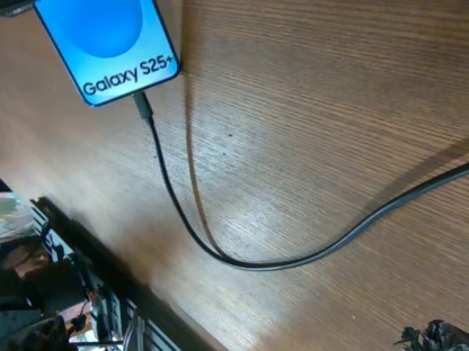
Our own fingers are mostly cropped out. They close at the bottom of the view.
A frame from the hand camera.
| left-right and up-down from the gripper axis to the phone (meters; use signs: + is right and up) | [-0.10, 0.07] |
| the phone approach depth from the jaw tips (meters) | 0.21 |
